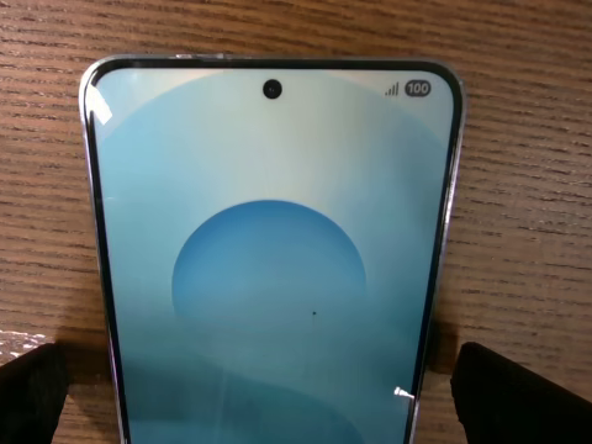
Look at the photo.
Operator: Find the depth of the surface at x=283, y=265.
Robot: 87 mm
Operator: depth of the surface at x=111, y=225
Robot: 81 mm
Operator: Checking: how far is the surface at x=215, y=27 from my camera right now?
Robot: 78 mm
